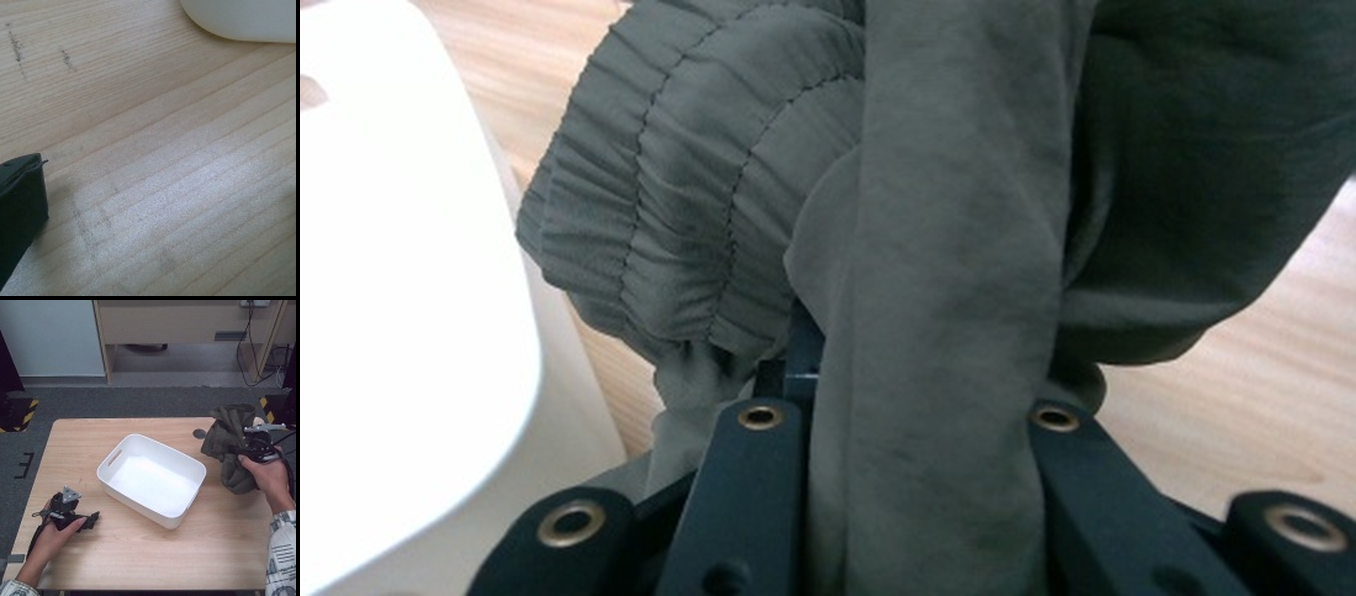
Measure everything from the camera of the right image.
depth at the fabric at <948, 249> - 6.2 centimeters.
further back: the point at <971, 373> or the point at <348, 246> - The point at <348, 246>.
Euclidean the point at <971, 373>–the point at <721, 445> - 3.3 centimeters.
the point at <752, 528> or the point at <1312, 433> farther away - The point at <1312, 433>.
